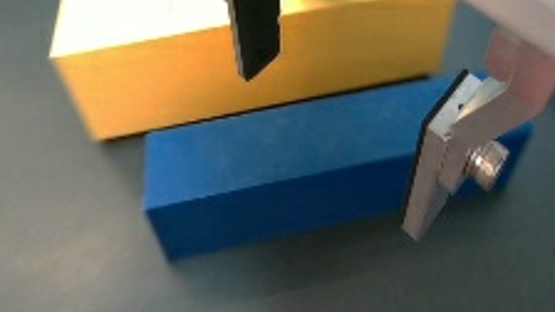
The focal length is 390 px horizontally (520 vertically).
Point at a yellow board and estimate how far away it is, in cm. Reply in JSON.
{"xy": [142, 40], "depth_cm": 20.6}
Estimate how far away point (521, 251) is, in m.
0.211
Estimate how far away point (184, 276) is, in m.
0.204
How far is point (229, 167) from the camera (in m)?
0.189
